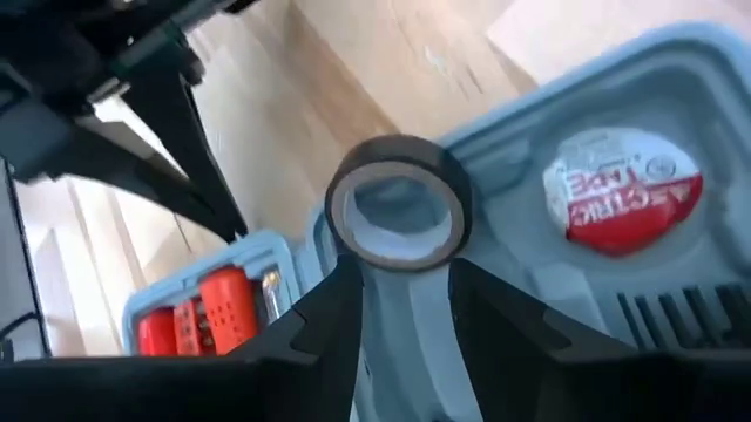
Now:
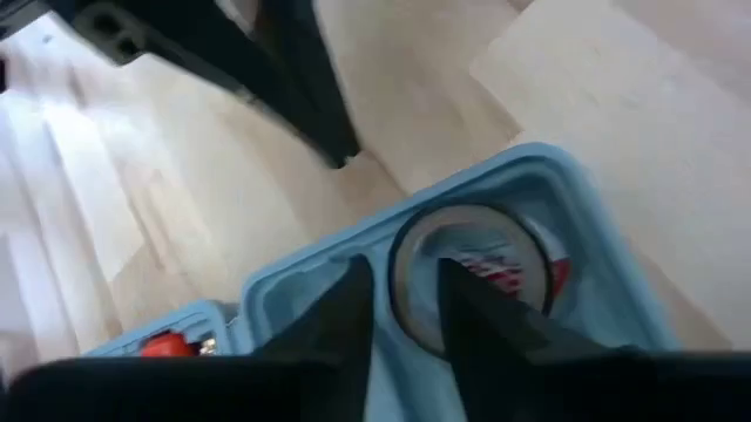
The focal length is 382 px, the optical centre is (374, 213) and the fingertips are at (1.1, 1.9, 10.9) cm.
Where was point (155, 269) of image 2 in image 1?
[185, 251]
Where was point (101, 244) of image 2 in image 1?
[135, 234]
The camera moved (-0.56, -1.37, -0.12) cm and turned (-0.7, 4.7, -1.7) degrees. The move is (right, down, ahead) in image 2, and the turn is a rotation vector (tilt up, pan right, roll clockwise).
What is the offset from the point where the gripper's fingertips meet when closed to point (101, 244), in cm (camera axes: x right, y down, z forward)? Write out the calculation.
Same point in image 1: (135, 234)
Lens distortion: small
Corrected for the turn = (135, 234) rotated by (0.7, -4.7, 1.7) degrees = (89, 222)
Shift in y = 222 − 244 = -22 px
Pixels from centre = 222 − 213 = 9 px
Depth = (focal length × move down − pixels from centre × move ahead) ÷ shift = (382 × (-1.37) − 9 × (-0.12)) ÷ (-22) = (-523.34 − (-1.08)) ÷ (-22) = -522.26 ÷ (-22) = 23.7 cm
Right of the camera ≈ -17.2 cm
Down from the camera ≈ 2.0 cm
Offset = (right, down, depth) − fingertips = (-17.2, 2.0, 23.7) − (1.1, 1.9, 10.9) = (-18.3, 0.1, 12.8) cm
Would the fingertips close on that exact spot? no
